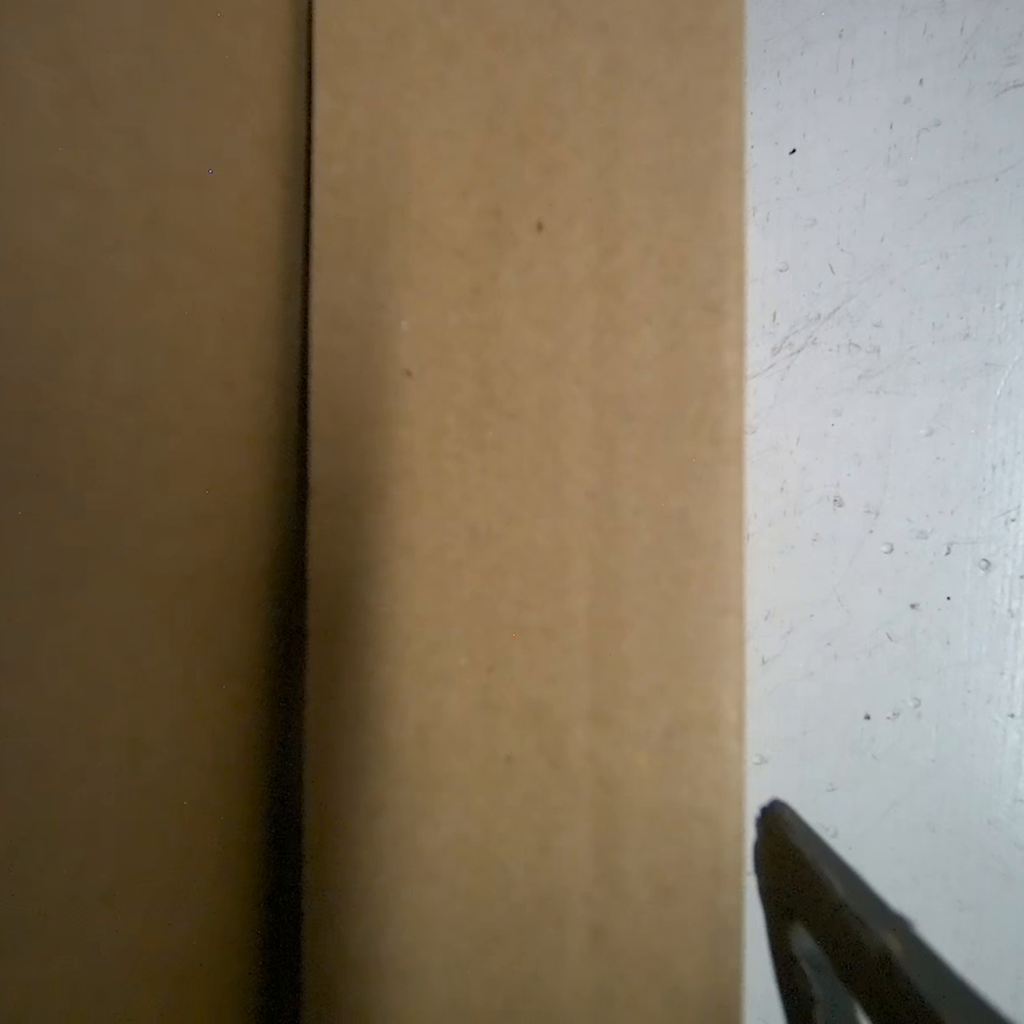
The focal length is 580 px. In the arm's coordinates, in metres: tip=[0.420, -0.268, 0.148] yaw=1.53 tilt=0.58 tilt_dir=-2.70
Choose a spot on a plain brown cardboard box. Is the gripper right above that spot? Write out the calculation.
Plain brown cardboard box: pixel (503, 328)
Where the gripper would land: (616, 654)
Gap right in the picture ~ 0.007 m (as if seen from straight overhead; perspective puts the point's pixel left of the landing spot)
Gap up in the picture ~ 0.068 m
Picture right, in the arm's axes = (cos(yaw), sin(yaw)) = (cos(1.53), sin(1.53)) = (0.041, 0.999)
Picture up, in the arm's axes = (-sin(yaw), cos(yaw)) = (-0.999, 0.041)
Move = gap right * picture right + gap up * picture up = 0.007 * (0.041, 0.999) + 0.068 * (-0.999, 0.041) = (-0.068, 0.010) m
Target = tip + move = (0.420, -0.268) + (-0.068, 0.010) = (0.352, -0.258) m
Distance to move = sqrt((-0.068)**2 + 0.010**2) = 0.069 m
Lined up (within 0.02 m)? 0.069 >= 0.02, so no
